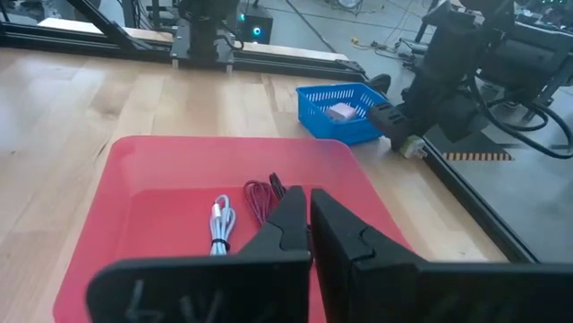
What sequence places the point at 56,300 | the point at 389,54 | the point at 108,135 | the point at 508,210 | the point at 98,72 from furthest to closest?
the point at 389,54 > the point at 508,210 > the point at 98,72 > the point at 108,135 > the point at 56,300

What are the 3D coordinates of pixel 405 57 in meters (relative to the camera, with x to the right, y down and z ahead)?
(1.509, -1.299, 3.692)

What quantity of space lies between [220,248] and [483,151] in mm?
2825

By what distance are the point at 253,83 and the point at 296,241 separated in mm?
559

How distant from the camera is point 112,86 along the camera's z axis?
1.587ft

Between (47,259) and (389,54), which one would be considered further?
(389,54)

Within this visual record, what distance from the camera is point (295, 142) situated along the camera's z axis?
0.343 m

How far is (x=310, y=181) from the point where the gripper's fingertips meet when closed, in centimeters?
27.4

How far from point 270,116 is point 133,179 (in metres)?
0.257

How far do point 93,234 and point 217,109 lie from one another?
12.22 inches

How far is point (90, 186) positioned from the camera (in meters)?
0.317

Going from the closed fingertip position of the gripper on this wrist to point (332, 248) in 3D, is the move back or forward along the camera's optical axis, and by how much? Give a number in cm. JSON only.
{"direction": "back", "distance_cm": 3.6}

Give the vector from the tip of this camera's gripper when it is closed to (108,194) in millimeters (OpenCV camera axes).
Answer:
(-166, 11, 143)

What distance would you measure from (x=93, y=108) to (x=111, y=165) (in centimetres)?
22.3

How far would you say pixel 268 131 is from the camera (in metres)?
0.469

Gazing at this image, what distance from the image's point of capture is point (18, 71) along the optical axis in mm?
465

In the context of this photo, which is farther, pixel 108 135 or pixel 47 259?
pixel 108 135

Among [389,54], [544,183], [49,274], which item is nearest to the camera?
[49,274]

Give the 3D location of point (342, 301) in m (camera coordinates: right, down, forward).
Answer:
(0.013, 0.033, 0.067)

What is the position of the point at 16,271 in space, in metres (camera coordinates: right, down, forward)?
(-0.220, 0.091, 0.236)

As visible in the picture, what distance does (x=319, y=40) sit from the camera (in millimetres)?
3405

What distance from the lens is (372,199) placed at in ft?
0.961

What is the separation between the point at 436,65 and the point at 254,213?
0.966 feet

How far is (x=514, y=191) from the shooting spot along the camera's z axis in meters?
2.091

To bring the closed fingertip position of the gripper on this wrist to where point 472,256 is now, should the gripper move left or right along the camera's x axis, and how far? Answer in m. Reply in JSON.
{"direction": "right", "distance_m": 0.211}

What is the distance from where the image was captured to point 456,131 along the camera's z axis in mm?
391

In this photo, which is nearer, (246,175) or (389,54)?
(246,175)
